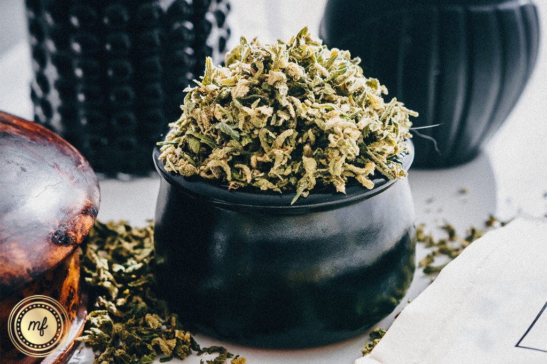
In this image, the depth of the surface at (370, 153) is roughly 189 mm.
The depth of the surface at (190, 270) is 192 mm.
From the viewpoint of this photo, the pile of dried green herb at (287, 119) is 184 mm away.
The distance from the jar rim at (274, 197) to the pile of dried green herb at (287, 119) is 21 mm.
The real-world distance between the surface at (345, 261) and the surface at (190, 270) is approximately 41 mm.
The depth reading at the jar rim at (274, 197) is 179 mm.
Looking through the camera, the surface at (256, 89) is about 189 mm away.
